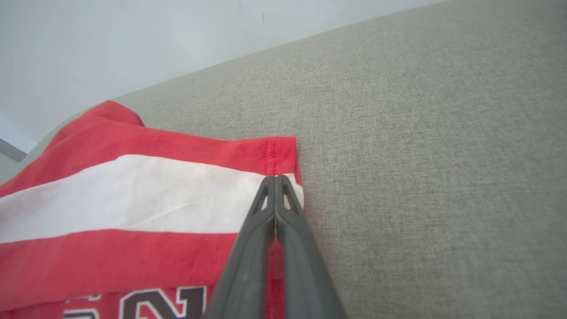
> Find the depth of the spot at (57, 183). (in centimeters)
11.6 centimetres
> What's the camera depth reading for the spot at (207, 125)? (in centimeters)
16.6 centimetres
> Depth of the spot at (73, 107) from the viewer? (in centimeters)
62.7 centimetres
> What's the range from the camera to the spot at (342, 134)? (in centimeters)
12.8 centimetres
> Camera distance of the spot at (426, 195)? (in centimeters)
9.6 centimetres
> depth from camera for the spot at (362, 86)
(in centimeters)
14.8 centimetres
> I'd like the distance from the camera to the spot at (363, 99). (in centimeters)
14.1 centimetres
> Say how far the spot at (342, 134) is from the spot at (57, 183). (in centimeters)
16.3 centimetres
